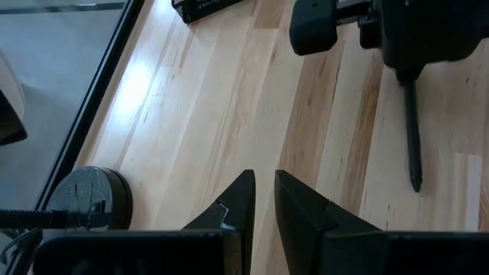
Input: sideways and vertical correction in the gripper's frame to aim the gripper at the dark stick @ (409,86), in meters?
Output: Right by 0.146 m, up by 0.023 m
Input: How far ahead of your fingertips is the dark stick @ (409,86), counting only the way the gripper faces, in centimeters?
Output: About 14.1 cm
